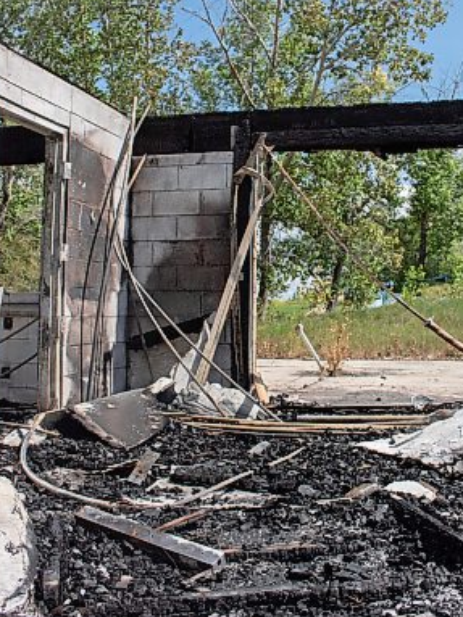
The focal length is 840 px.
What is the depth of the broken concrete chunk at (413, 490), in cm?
434.8
